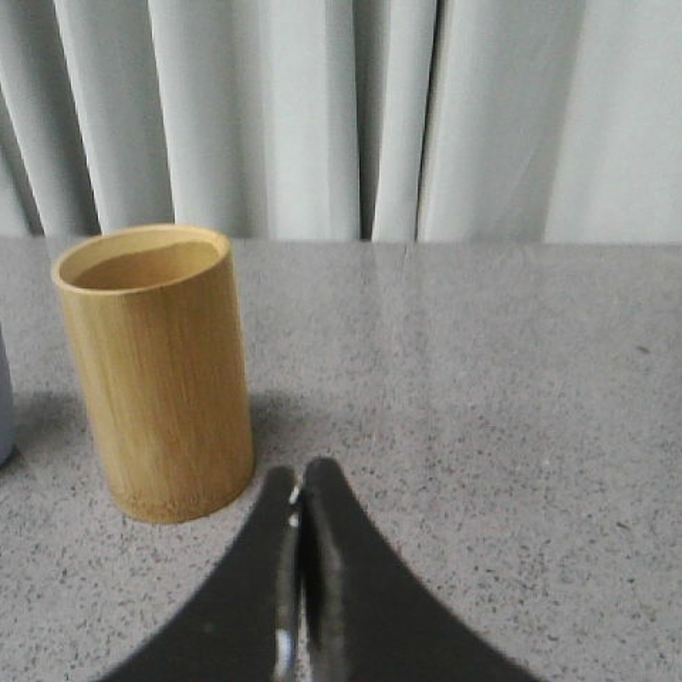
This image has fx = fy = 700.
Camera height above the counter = 24.7 centimetres
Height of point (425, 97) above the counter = 13.1 centimetres
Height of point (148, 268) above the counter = 10.8 centimetres
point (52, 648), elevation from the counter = 0.0 centimetres
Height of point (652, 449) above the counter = 0.0 centimetres
